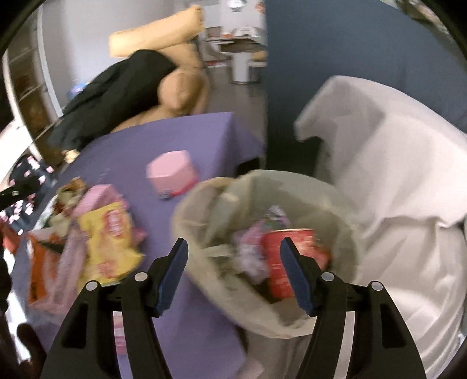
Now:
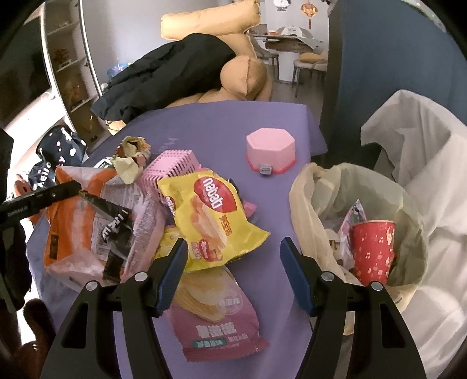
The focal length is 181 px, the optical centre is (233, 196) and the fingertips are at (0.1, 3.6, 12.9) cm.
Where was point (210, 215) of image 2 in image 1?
[110, 243]
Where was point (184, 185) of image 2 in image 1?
[95, 219]
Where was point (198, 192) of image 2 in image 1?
[104, 224]
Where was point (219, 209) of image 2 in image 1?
[119, 236]
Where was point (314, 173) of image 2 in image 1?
[220, 186]
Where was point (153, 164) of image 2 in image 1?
[82, 201]
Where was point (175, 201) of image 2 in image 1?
[90, 233]
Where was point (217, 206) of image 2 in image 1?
[118, 234]
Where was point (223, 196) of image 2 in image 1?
[122, 225]
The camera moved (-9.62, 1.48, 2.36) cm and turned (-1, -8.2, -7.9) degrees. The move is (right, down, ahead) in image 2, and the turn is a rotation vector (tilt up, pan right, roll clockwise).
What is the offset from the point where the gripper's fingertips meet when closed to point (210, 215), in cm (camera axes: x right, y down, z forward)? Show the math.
Same point in image 1: (110, 243)
Lens distortion: too large to triangulate
Depth ≈ 15.7 cm
Right of the camera = (x - centre x) · depth / focal length = (210 - 233) · 15.7 / 181 = -2.0 cm
Down from the camera = (y - centre y) · depth / focal length = (215 - 196) · 15.7 / 181 = 1.6 cm
Offset = (right, down, depth) - fingertips = (-2.0, 1.6, 15.7) - (0.1, 3.6, 12.9) = (-2.1, -2.0, 2.8) cm
Is that point where the fingertips would close? no
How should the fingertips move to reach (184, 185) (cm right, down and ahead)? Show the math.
Same point in image 1: (95, 219)
Lens distortion: too large to triangulate
Depth ≈ 18.1 cm
Right of the camera ≈ -5.1 cm
Down from the camera ≈ -1.2 cm
Offset = (right, down, depth) - fingertips = (-5.1, -1.2, 18.1) - (0.1, 3.6, 12.9) = (-5.2, -4.8, 5.2) cm
Is that point where the fingertips would close? no
